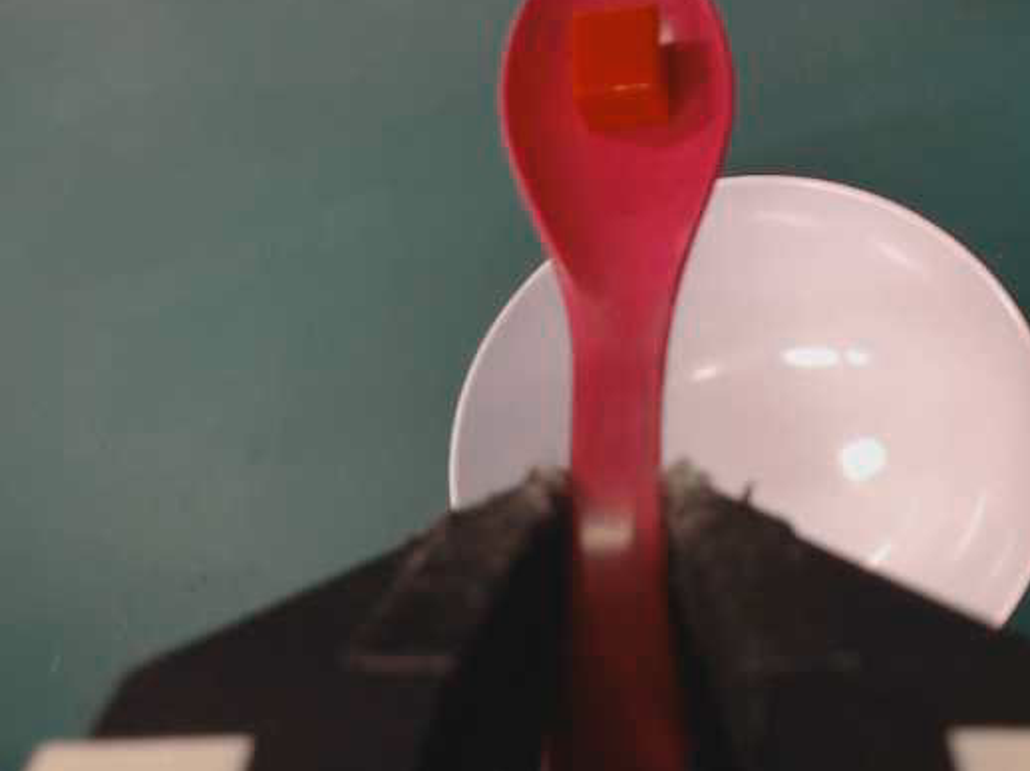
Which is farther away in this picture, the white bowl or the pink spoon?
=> the white bowl
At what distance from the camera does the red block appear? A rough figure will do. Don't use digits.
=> one hundred sixty-six millimetres
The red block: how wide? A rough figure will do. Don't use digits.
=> twelve millimetres
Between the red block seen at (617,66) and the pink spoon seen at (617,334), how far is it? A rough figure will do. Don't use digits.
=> thirty-five millimetres
